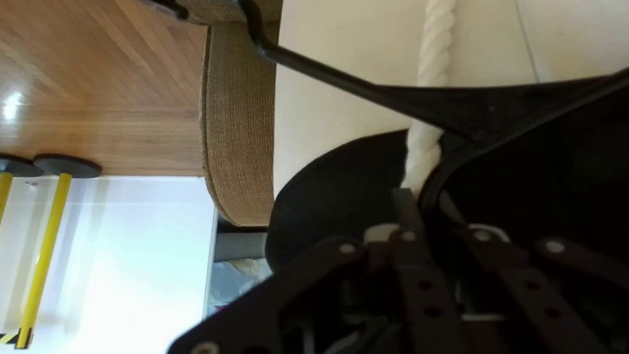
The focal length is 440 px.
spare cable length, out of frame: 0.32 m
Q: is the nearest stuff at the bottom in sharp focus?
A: No, dark and a bit blurry
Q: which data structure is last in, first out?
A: A stack
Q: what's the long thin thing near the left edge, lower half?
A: It's a yellow pole or leg with a dark round end.
Q: What distance separates the spot at (337,343) from the spot near (344,24)? Tell me briefly.
A: The distance is about 7.9 in.
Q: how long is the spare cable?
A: The spare cable is 0.32 m long.
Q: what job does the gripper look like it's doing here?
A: It seems to be handling or reaching for a white twisted cord.
Q: How much distance separates the camera from the spot near (344,24)? Tell me briefly.
A: The spot near (344,24) sits about 10.4 in away.
